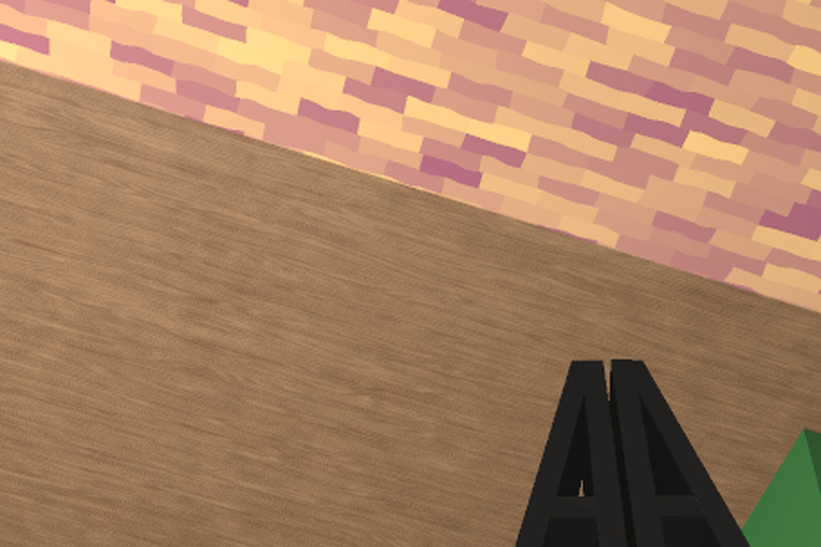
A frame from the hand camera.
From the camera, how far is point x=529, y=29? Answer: Close to 54.0cm.
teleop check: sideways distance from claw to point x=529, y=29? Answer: Maybe 0.6cm left.
